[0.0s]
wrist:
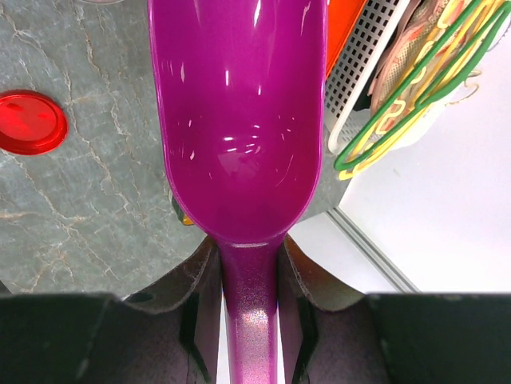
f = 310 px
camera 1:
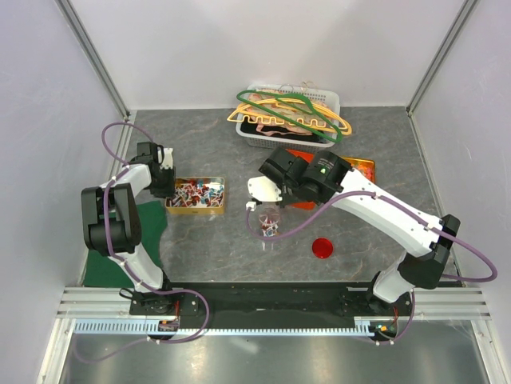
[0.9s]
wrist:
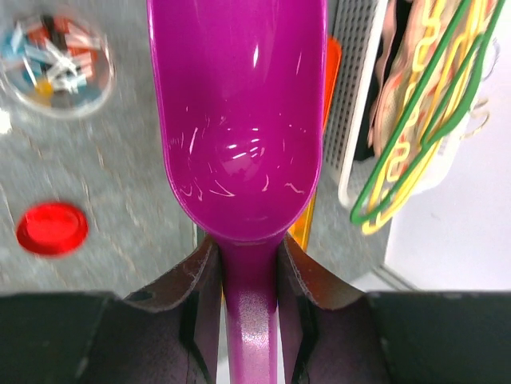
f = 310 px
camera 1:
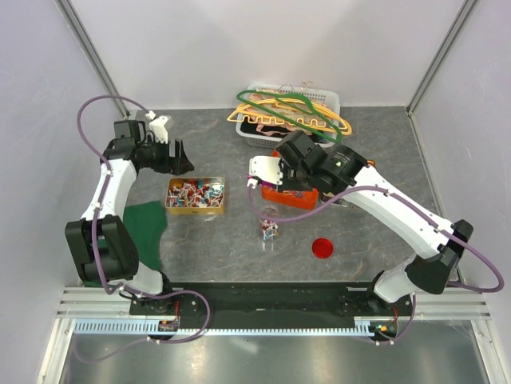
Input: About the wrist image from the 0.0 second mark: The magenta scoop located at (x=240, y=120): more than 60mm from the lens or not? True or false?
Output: true
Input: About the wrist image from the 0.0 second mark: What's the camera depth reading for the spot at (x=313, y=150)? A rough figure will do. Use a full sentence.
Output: The z-distance from the camera to the spot at (x=313, y=150) is 115mm.
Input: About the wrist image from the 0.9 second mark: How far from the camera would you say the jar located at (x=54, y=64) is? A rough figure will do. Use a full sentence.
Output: The depth of the jar located at (x=54, y=64) is 260mm.
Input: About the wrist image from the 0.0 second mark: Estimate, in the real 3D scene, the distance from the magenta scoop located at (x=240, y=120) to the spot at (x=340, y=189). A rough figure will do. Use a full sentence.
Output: The vector from the magenta scoop located at (x=240, y=120) to the spot at (x=340, y=189) has a length of 713mm.
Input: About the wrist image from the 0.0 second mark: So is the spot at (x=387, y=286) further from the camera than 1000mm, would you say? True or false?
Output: false
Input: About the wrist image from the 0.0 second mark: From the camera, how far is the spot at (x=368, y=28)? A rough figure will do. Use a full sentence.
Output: By my estimate, the spot at (x=368, y=28) is 354mm from the camera.
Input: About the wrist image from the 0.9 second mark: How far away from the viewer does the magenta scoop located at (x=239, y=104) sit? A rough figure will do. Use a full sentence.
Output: Relative to the camera, the magenta scoop located at (x=239, y=104) sits at a depth of 107mm.
